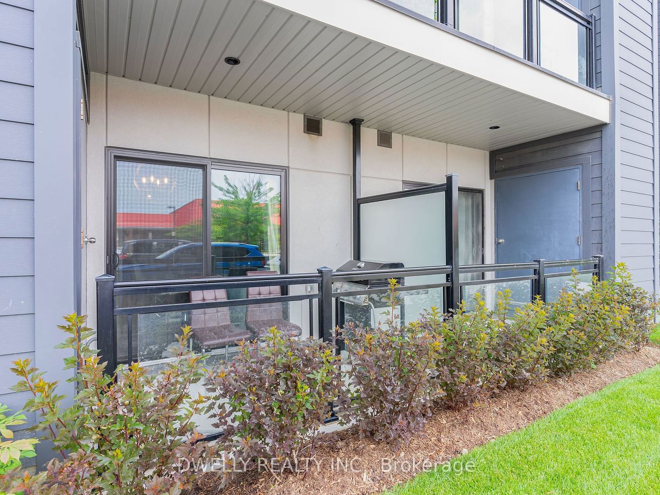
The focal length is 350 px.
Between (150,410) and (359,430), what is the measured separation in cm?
117

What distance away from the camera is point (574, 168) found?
4.75 m

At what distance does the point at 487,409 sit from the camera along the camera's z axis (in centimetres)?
242

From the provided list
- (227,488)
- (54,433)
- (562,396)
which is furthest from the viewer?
(562,396)

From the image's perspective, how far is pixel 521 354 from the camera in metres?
2.57

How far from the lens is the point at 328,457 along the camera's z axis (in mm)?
1870

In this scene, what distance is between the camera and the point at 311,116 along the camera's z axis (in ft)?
14.1

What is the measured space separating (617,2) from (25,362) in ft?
22.0

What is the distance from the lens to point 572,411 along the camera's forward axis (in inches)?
96.0

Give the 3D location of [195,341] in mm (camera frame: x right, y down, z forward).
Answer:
(-736, 514, 1916)

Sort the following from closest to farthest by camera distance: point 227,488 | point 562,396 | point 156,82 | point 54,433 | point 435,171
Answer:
point 54,433
point 227,488
point 562,396
point 156,82
point 435,171

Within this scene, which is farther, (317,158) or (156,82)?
(317,158)

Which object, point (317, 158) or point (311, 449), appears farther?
point (317, 158)

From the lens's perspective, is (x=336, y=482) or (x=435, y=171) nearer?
(x=336, y=482)

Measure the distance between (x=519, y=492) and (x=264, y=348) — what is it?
140 centimetres

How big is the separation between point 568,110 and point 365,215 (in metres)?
2.59

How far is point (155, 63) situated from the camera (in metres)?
2.98

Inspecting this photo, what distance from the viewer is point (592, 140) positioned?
15.0ft

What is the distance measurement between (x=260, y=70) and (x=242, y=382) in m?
2.68

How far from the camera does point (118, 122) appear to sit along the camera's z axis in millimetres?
3212

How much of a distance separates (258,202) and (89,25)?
6.76 ft

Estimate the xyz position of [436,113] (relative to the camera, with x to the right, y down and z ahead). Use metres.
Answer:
(1.29, -1.62, 4.25)

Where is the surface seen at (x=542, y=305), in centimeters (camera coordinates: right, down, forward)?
(168, 46, 279)
